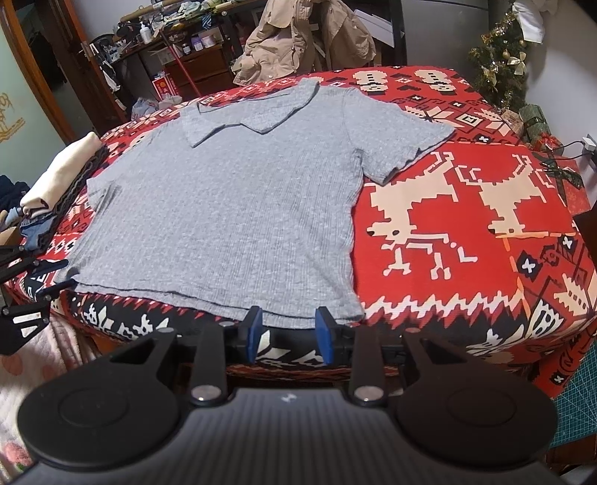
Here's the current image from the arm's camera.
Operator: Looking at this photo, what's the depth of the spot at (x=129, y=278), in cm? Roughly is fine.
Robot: That's 26 cm.
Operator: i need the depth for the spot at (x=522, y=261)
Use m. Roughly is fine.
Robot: 0.17 m, roughly.
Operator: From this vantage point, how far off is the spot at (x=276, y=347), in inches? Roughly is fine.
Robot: 8 in from the camera.
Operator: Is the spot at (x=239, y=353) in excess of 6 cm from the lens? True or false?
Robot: True.
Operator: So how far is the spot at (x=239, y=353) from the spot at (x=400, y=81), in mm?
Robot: Close to 539 mm.
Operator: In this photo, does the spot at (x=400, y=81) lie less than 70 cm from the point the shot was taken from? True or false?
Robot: True.
